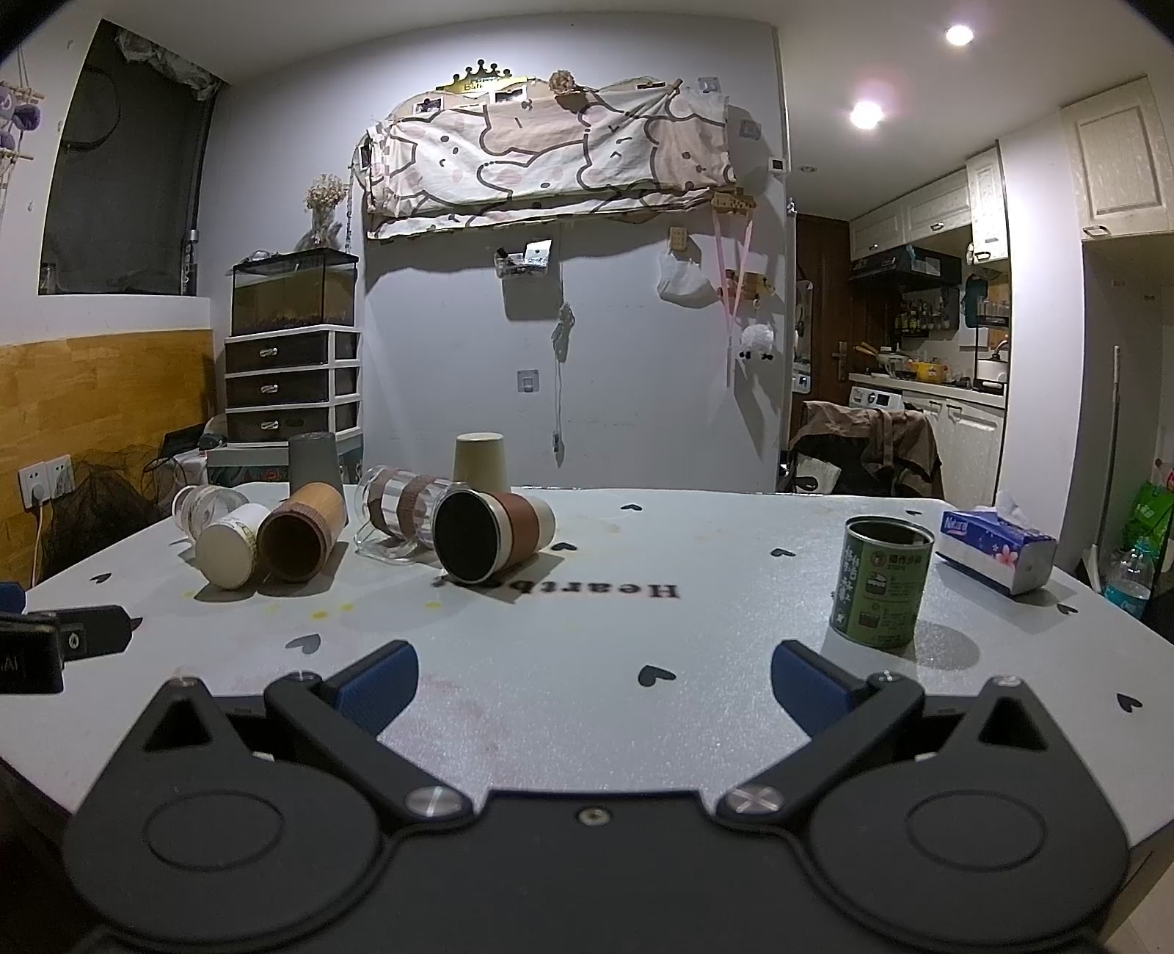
(1) After a horizontal mirror of the image, is the beige cup at (483,534) found to the right or left of the brown tube cup at (295,538)?
Solution: Left
(2) To swap the places of the beige cup at (483,534) and the brown tube cup at (295,538), which way in the image must the beige cup at (483,534) move, right or left?
Solution: Left
